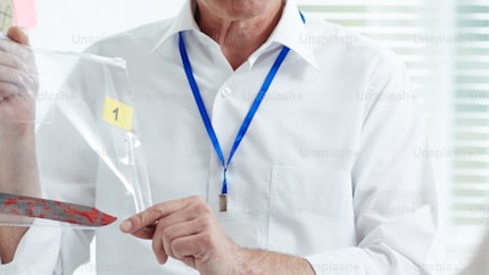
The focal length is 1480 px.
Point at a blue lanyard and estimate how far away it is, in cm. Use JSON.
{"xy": [209, 122], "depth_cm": 192.6}
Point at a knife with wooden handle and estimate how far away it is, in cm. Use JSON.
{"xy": [9, 203], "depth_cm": 180.2}
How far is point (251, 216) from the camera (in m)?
1.903
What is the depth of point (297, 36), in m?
1.950
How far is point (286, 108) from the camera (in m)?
1.934
